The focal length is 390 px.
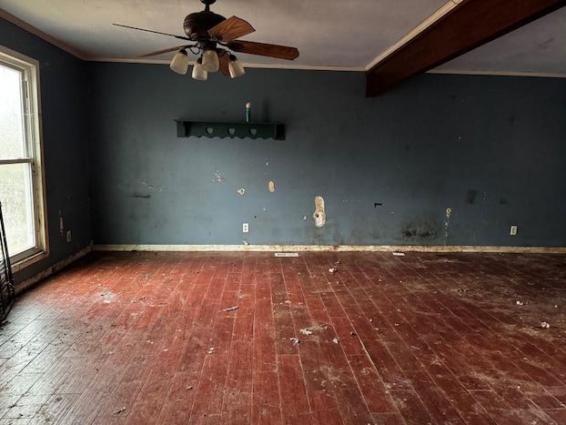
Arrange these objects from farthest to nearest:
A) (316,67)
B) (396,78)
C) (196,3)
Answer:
1. (316,67)
2. (396,78)
3. (196,3)

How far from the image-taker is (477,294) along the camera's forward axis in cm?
371

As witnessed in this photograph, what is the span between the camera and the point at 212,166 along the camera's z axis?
199 inches

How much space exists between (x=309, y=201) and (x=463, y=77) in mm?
2577

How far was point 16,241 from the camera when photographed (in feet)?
12.1

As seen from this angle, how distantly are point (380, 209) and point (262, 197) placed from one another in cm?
160

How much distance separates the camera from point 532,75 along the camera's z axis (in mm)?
5140

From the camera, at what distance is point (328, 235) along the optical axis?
17.3ft

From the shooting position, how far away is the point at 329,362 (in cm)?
243

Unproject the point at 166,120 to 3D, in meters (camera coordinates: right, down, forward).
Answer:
(-1.47, -1.16, 4.96)

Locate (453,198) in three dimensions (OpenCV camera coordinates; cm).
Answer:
(231, -19, 531)

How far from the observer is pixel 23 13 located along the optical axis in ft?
10.6

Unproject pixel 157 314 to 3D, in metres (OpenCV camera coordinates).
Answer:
(-1.00, 0.81, 3.12)

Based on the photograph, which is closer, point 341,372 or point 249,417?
point 249,417

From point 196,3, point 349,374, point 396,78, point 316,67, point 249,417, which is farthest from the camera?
point 316,67

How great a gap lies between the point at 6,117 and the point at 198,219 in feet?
7.59

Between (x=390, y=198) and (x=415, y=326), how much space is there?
2.56 metres

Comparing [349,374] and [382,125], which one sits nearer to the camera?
[349,374]

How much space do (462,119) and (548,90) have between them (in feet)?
3.91

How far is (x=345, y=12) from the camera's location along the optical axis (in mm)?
3101

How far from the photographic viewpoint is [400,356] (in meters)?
2.53

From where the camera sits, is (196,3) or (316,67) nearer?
(196,3)

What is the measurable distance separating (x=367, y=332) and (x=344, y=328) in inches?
6.6
